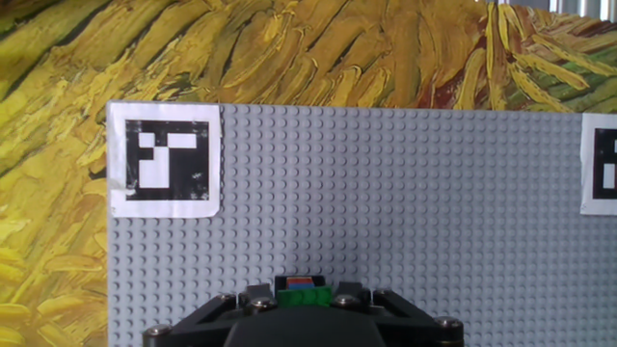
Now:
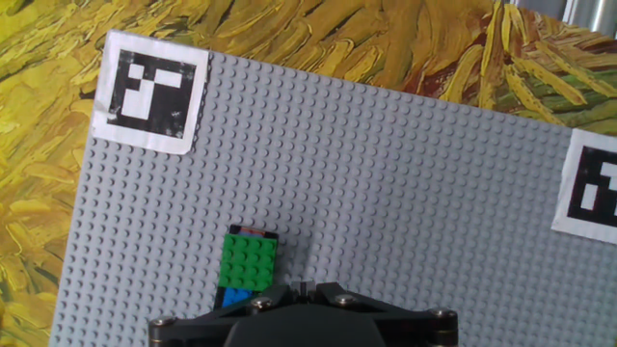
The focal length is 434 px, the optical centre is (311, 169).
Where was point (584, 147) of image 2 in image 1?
[596, 130]
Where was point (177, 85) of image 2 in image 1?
[193, 145]
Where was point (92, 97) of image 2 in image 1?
[104, 176]
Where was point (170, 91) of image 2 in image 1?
[186, 153]
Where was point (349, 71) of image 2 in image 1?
[361, 98]
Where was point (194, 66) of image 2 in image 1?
[206, 123]
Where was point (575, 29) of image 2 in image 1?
[565, 17]
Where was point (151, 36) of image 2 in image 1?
[155, 99]
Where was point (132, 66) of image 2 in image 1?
[141, 135]
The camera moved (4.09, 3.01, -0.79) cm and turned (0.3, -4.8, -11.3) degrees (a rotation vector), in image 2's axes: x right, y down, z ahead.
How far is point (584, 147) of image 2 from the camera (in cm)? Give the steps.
Same point in image 1: (596, 130)
Lens distortion: small
With the camera's turn undone = (596, 130) rotated by (-0.3, 4.8, 11.3) degrees = (653, 194)
Parallax in x = 653 - 584 = 69 px
Pixels from centre = 653 - 311 = 342 px
Depth = (focal length * move right - pixels from centre * move ahead) / parallax = (434 * 4.09 - 342 * (-0.79)) / 69 = (1775.06 - (-270.18)) / 69 = 2045.24 / 69 = 29.6 cm
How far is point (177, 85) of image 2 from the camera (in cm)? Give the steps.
Same point in image 1: (193, 145)
Lens distortion: small
With the camera's turn undone = (193, 145) rotated by (-0.3, 4.8, 11.3) degrees = (238, 129)
Parallax in x = 238 - 177 = 61 px
Pixels from centre = 238 - 311 = -73 px
Depth = (focal length * move right - pixels from centre * move ahead) / parallax = (434 * 4.09 - (-73) * (-0.79)) / 61 = (1775.06 - 57.67) / 61 = 1717.39 / 61 = 28.2 cm
